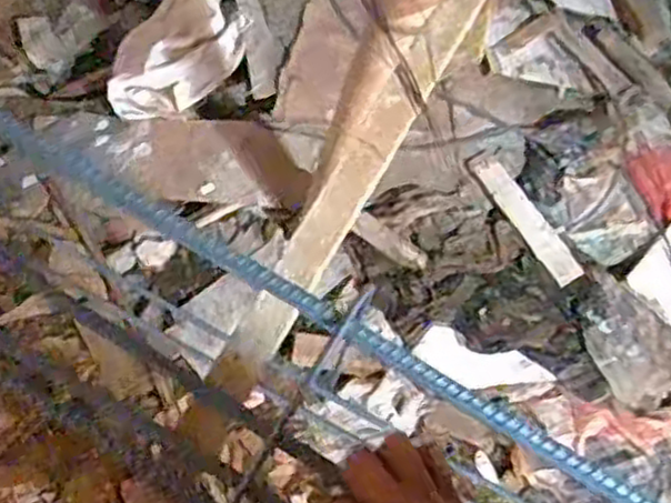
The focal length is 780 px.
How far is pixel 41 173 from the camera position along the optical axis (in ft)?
4.934

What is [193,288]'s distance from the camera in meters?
1.452

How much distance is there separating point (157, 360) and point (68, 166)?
17.18 inches

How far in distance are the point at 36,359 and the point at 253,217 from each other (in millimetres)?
495

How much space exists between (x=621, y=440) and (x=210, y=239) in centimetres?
77.7

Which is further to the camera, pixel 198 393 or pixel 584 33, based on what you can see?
pixel 584 33

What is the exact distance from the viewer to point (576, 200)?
1452mm

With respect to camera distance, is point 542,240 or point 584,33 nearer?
point 542,240

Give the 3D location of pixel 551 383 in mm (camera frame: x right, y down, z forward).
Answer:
(346, 218, 1371)

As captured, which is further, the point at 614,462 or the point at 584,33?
the point at 584,33

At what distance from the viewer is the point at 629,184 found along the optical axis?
1.460 meters

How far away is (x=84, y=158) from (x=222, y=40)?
360mm

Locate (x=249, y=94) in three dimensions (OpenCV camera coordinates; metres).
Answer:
(-0.167, -0.297, 1.471)

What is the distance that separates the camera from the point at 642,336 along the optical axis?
1416mm

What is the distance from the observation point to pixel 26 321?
1.415 m

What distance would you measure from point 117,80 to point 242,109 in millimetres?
249

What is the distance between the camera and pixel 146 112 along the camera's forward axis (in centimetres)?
148.7

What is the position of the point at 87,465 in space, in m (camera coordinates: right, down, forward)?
(-0.444, 0.384, 1.341)

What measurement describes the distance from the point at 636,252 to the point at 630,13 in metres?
0.492

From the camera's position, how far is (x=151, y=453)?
53.97 inches

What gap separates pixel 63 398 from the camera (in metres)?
1.376
